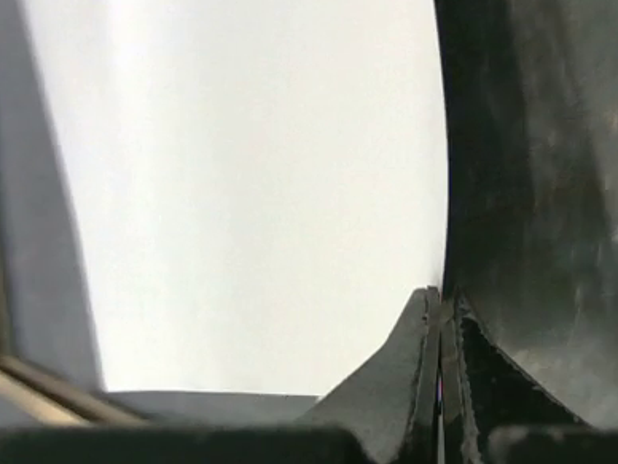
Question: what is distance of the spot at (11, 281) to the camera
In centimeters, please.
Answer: 53

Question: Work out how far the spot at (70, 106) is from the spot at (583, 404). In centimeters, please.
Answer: 29

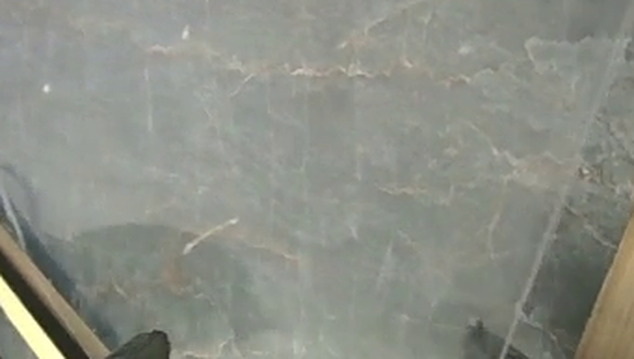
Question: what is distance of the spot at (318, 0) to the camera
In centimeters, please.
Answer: 19

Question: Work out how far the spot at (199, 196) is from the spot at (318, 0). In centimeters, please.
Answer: 8

